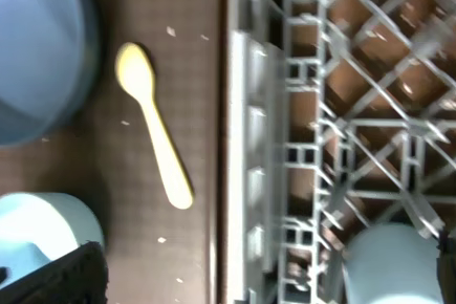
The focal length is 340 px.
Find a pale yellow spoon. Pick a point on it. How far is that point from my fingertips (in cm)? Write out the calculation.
Where the fingertips would meet: at (264, 270), depth ≈ 9.5 cm
Pale yellow spoon: at (134, 71), depth ≈ 31.5 cm
Forward = object depth - fingertip depth = 31.5 - 9.5 = 22.0 cm
Right of the fingertips ≈ -12.1 cm
Down from the fingertips ≈ -10.3 cm
Straight-line distance = sqrt(forward^2 + right^2 + down^2) = sqrt(22.0^2 + (-12.1)^2 + (-10.3)^2) = 27.1 cm
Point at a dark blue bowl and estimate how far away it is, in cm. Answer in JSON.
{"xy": [18, 57], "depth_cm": 35.1}
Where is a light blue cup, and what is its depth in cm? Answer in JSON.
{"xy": [36, 225], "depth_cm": 35.7}
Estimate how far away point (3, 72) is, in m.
0.36
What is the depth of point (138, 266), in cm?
33.8
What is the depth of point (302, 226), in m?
0.28
